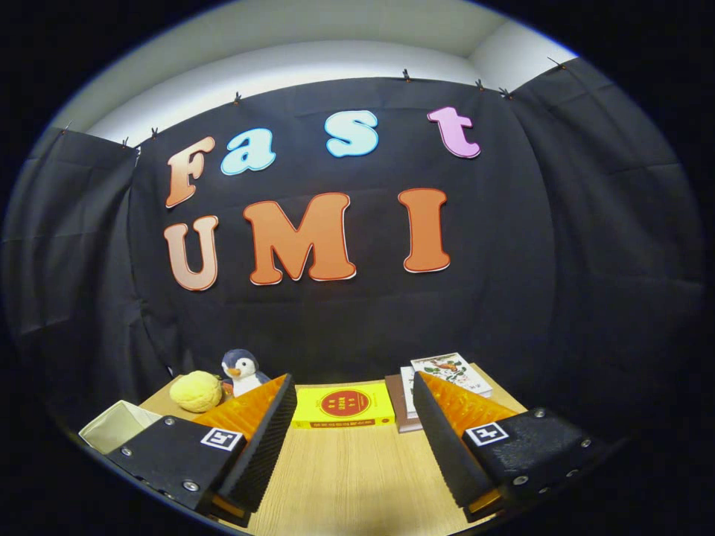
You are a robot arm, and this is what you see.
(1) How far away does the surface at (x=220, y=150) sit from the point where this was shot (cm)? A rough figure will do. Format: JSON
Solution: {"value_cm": 80}
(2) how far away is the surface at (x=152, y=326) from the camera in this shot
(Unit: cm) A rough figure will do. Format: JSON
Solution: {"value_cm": 81}
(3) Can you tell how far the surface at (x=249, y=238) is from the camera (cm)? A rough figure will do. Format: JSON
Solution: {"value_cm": 79}
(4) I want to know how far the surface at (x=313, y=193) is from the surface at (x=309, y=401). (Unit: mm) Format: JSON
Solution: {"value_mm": 713}
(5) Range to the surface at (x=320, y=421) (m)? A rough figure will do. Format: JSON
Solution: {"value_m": 0.43}
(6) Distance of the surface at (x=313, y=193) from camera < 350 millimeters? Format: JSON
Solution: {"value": false}
